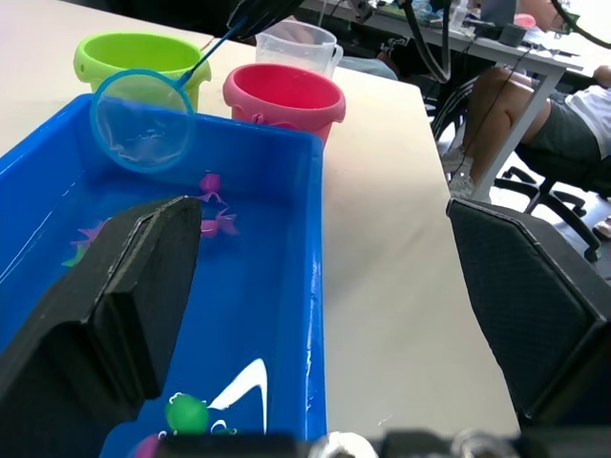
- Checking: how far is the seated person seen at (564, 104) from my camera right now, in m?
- 1.213 meters.
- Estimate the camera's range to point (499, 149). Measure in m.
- 1.249 meters.
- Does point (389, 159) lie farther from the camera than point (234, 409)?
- Yes.
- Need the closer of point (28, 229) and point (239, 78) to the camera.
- Point (28, 229).
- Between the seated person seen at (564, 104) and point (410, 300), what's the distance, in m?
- 1.285 meters.
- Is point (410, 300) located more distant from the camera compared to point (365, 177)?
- No.
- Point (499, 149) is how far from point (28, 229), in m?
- 1.339 meters.
